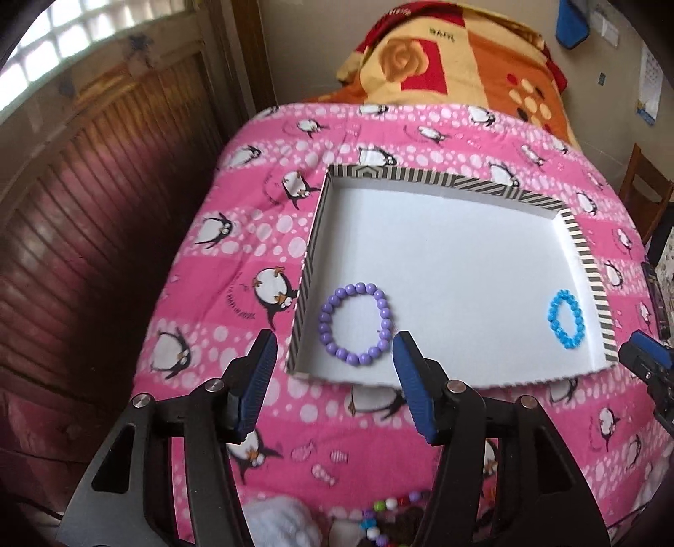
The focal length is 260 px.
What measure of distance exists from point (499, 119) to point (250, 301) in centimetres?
48.0

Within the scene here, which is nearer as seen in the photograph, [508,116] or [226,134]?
[508,116]

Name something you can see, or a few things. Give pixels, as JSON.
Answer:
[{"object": "purple bead bracelet", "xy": [356, 324]}, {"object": "blue bead bracelet", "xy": [567, 320]}, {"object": "wooden wall panel", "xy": [84, 211]}]

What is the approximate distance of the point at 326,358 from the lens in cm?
19.9

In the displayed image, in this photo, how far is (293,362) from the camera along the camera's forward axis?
17.6 cm

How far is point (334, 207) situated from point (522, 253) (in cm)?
22.5

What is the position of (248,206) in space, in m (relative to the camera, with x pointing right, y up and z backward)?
(-0.098, 0.080, -0.281)

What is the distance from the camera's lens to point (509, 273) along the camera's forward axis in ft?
0.753

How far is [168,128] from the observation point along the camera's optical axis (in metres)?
0.331

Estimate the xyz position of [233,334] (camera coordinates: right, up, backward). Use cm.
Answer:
(-8.7, -5.2, -21.2)

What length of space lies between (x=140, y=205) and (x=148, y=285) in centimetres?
13.3

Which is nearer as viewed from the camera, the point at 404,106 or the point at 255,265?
the point at 255,265

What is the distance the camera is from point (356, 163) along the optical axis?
0.322 m

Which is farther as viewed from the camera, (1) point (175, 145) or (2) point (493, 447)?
(1) point (175, 145)

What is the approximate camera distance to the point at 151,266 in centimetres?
35.7

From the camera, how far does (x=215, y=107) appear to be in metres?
0.440

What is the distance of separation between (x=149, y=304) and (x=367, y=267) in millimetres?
359

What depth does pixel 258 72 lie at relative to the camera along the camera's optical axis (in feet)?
1.663
